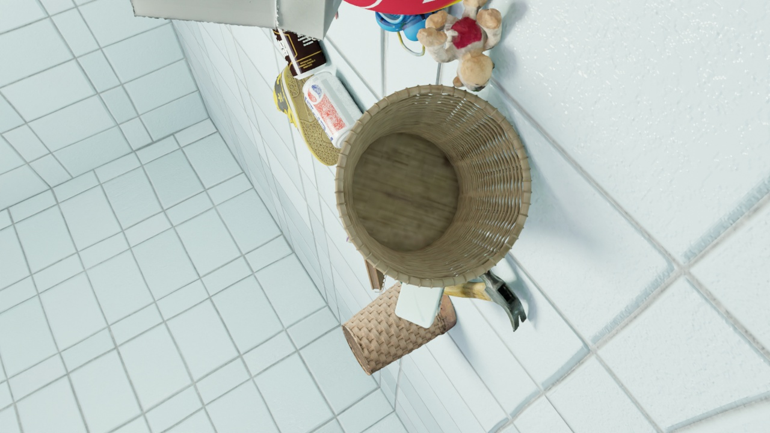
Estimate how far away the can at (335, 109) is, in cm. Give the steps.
Edges: (311, 76), (348, 134)
Physical span ≈ 13.0 cm
Span in pixels = sqrt((348 - 311)^2 + (134 - 76)^2) = 69 px
Focal length ≈ 550 px
Depth = focal length * physical span / span in pixels = 550 * 13.0 / 69 = 103.6 cm
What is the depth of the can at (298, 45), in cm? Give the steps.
Edges: (277, 5), (310, 74)
Physical span ≈ 14.7 cm
Span in pixels = sqrt((310 - 277)^2 + (74 - 5)^2) = 76 px
Depth = focal length * physical span / span in pixels = 550 * 14.7 / 76 = 106.4 cm
